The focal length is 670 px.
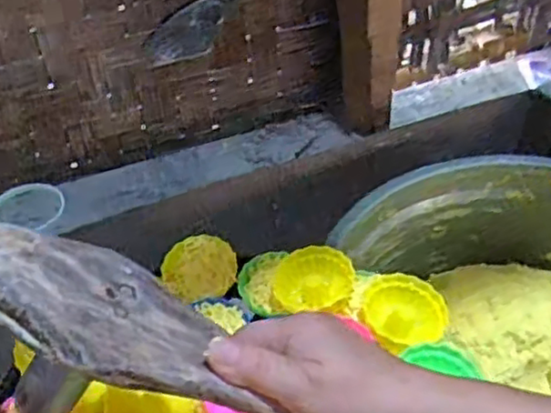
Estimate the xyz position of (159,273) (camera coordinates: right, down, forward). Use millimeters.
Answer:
(-95, 55, 557)

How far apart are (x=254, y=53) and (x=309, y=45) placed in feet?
0.228

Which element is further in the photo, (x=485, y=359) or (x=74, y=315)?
(x=485, y=359)

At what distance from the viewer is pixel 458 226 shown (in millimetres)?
786

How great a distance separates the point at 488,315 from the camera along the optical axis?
27.35 inches

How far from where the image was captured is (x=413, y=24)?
86.9cm

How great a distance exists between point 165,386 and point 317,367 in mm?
75

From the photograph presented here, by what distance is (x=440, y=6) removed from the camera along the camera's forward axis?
0.872 m

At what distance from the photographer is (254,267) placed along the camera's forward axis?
0.554m

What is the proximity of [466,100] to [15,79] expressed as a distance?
22.51 inches

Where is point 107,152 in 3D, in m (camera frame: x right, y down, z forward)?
(-0.207, -0.067, 0.831)

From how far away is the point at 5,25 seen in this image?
2.201ft

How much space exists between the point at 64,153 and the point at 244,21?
267mm

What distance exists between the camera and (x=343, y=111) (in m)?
0.867

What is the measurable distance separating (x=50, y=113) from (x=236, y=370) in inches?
20.74

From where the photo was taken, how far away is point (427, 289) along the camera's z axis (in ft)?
1.632

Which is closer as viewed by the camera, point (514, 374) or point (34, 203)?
point (514, 374)

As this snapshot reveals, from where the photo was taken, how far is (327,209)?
82.2cm

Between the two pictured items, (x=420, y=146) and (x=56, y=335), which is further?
(x=420, y=146)

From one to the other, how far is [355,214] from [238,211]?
0.174m

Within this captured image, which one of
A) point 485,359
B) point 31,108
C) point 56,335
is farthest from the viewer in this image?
point 31,108

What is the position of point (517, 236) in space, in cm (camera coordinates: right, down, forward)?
(27.8, 3.4, 77.5)

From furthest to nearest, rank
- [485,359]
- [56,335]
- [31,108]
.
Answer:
[31,108] → [485,359] → [56,335]
